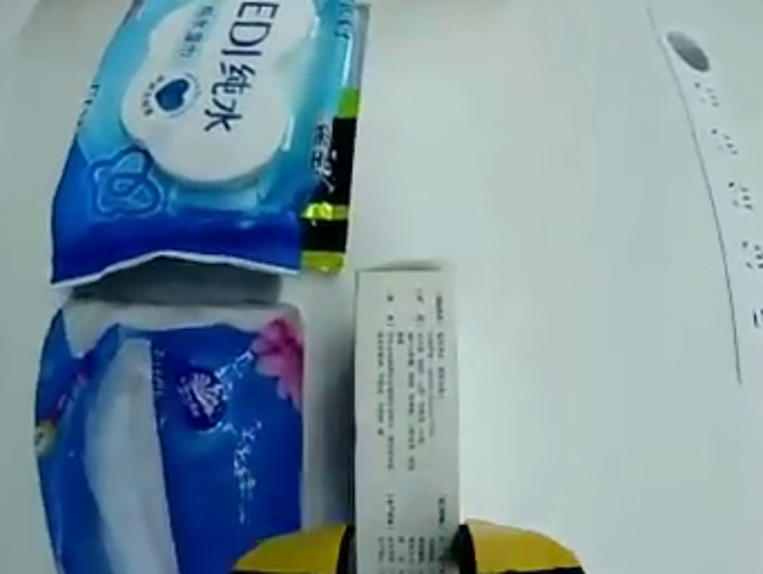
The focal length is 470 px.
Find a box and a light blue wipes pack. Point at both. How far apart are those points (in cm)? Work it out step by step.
Box: pixel (407, 374), depth ~ 13.6 cm
Light blue wipes pack: pixel (197, 150), depth ~ 15.1 cm
Offset in the image plane ~ 10.8 cm
Depth offset = 15.1 - 13.6 = 1.5 cm
Distance = sqrt(offset in the image plane**2 + depth offset**2) = sqrt(10.8**2 + 1.5**2) = 10.9 cm
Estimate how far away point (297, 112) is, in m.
0.16
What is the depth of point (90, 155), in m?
0.14
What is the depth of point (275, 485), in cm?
12.5
